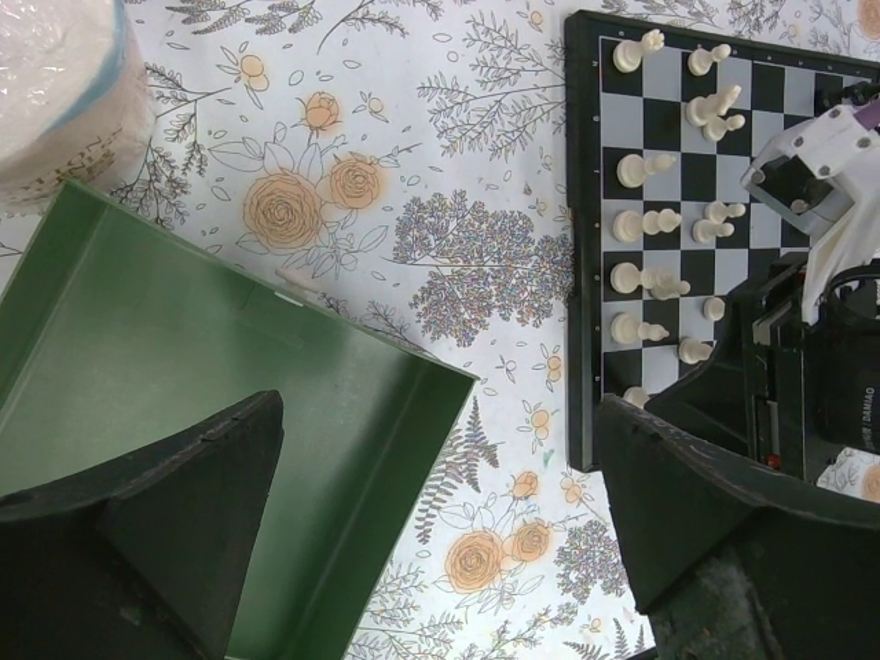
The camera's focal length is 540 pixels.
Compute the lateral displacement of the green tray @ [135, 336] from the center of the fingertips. 14.4 centimetres left
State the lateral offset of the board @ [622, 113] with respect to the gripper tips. 11.1 centimetres right
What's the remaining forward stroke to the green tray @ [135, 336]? ~8.0 centimetres
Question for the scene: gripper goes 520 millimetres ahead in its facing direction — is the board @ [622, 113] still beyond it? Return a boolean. false
